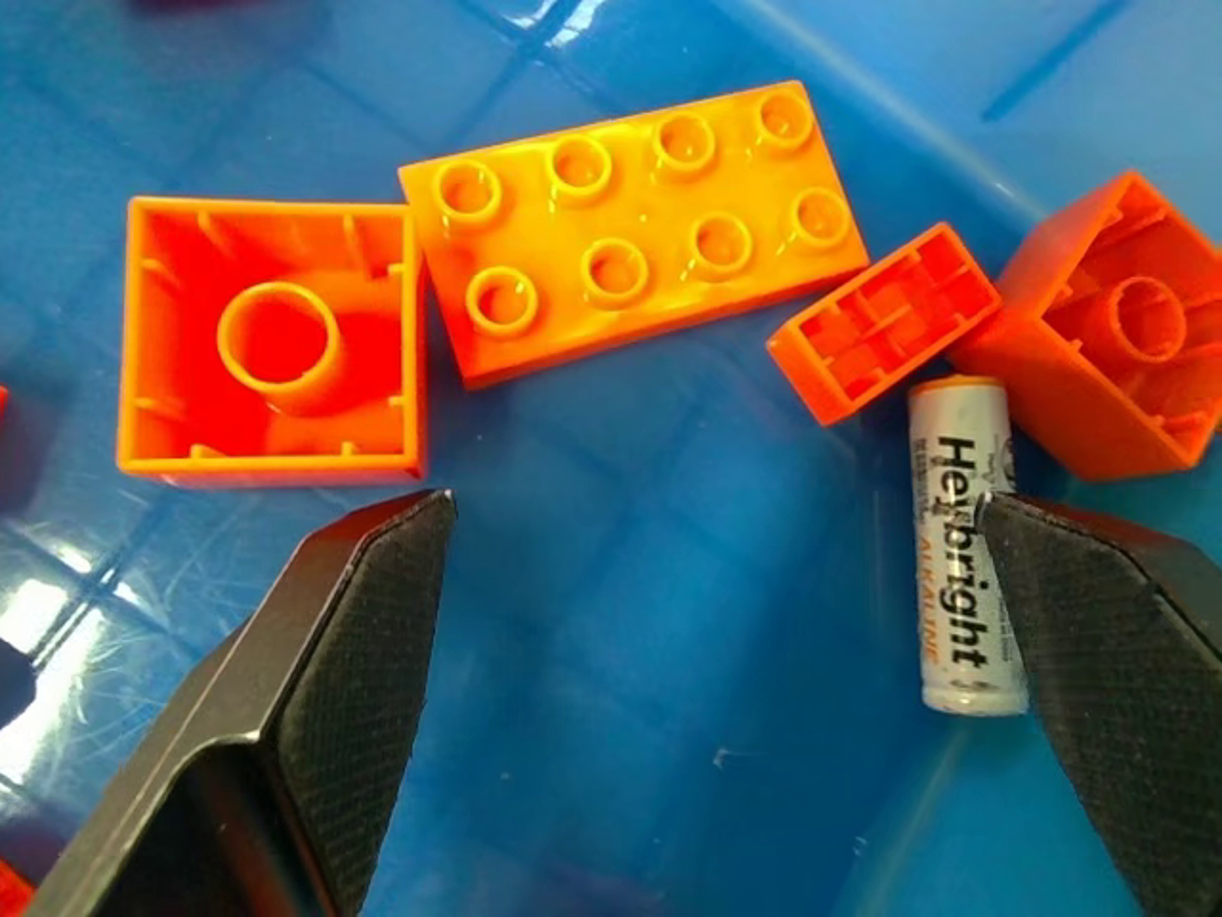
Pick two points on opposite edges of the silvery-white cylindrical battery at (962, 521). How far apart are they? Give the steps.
True size ≈ 4.9 cm
Endpoints: (953, 377), (976, 714)
Size in pixels = sqrt((976 - 953)^2 + (714 - 377)^2) = 338 px
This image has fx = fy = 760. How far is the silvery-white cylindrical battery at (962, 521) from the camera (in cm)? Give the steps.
Distance from the camera = focal length * true size / size in pixels = 760 * 4.9 / 338 = 11.0 cm
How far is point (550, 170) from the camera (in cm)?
11.2
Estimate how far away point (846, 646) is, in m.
0.12
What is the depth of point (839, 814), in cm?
11.5
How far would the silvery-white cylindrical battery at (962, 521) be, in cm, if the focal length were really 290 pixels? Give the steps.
Distance from the camera = focal length * true size / size in pixels = 290 * 4.9 / 338 = 4.2 cm
